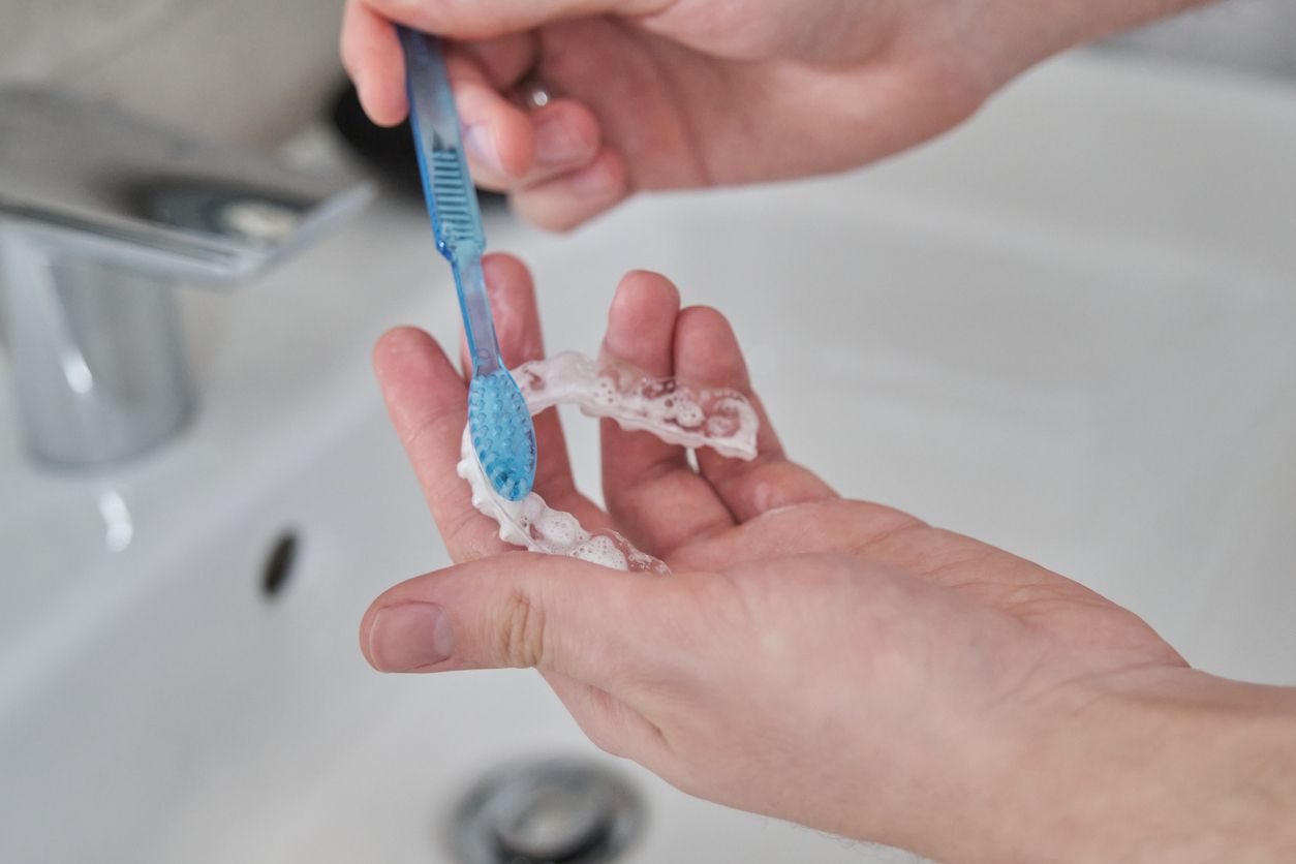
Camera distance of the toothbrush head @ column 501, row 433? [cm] 42.6 cm
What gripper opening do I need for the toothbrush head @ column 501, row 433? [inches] 0.5 in
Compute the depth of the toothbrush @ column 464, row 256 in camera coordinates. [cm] 44.8 cm
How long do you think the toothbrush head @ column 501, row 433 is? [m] 0.026 m
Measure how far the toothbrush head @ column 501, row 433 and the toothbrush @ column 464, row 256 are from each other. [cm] 4.3 cm
